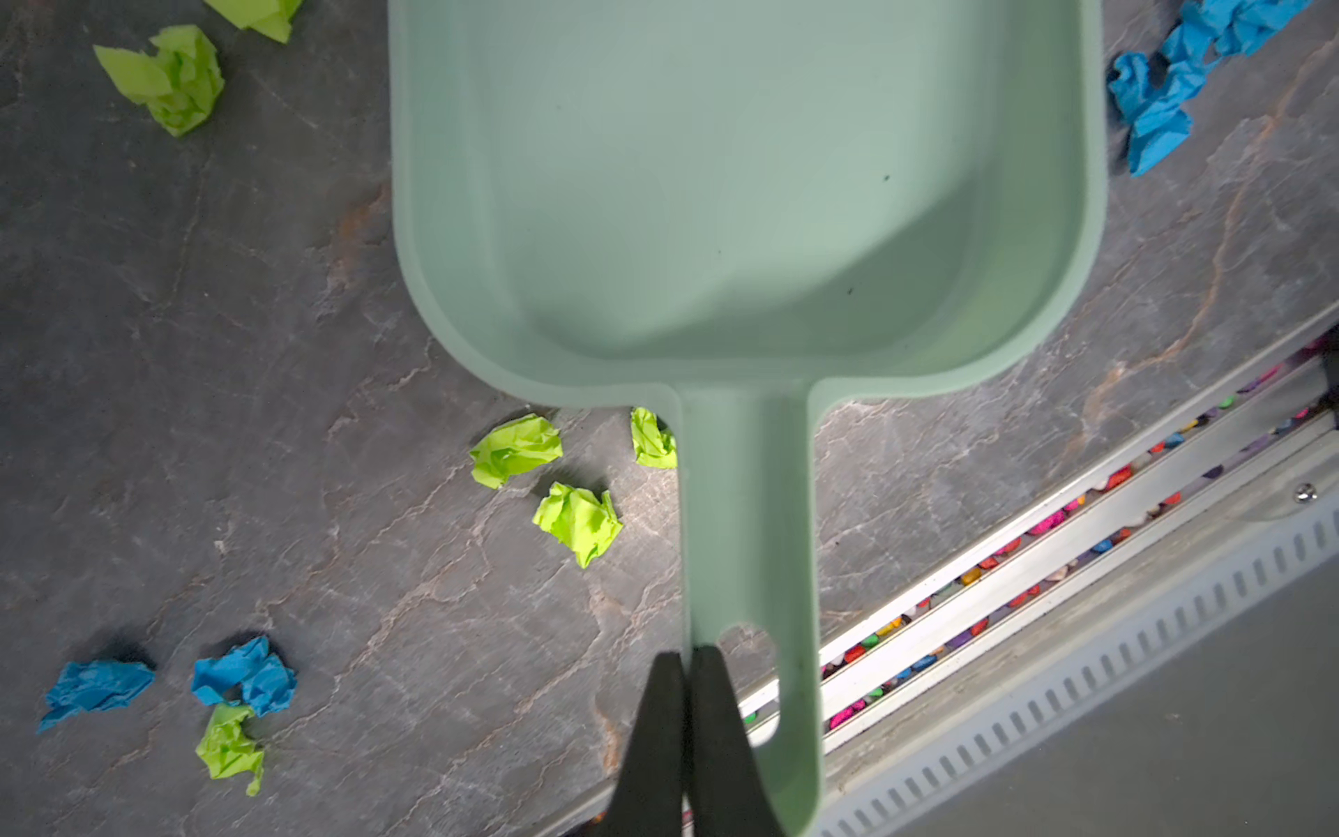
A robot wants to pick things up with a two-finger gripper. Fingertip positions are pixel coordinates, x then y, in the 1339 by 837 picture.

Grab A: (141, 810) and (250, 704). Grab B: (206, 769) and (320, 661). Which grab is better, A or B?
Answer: B

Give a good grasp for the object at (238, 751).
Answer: [[187, 737], [315, 686]]

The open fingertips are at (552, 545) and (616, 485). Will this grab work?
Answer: Yes

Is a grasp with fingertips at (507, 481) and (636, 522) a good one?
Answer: No

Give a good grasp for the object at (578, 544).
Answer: [[545, 550], [615, 469]]

